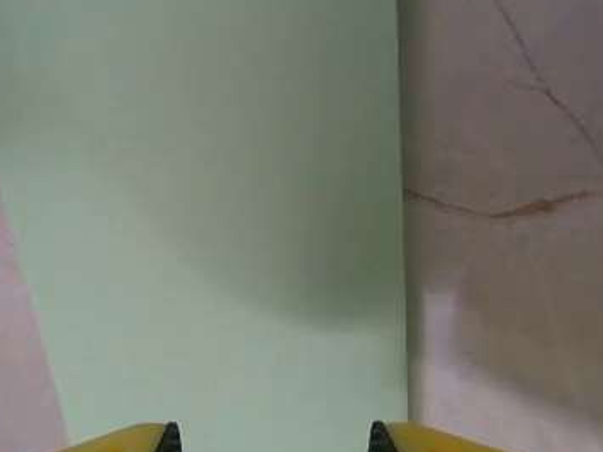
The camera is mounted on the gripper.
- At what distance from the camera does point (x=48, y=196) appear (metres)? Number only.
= 0.138
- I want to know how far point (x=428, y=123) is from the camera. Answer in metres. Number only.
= 0.090
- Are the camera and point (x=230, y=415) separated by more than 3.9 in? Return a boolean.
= True
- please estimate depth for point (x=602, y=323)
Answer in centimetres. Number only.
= 9.0
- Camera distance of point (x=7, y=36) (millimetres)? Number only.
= 124
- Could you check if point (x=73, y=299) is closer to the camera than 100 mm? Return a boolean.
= False
